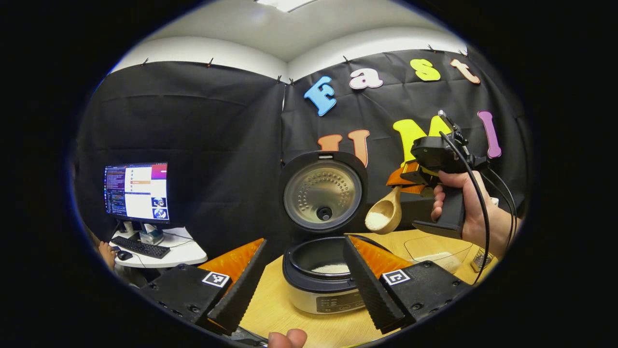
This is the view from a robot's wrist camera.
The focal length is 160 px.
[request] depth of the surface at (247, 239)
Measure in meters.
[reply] 0.818 meters
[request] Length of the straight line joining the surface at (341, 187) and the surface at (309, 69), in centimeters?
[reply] 172.3 centimeters
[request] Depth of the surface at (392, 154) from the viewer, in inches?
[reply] 26.5 inches
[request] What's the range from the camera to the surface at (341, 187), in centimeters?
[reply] 35.6 centimeters
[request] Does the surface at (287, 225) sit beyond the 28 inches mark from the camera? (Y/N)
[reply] N
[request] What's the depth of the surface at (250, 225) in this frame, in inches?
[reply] 33.2 inches
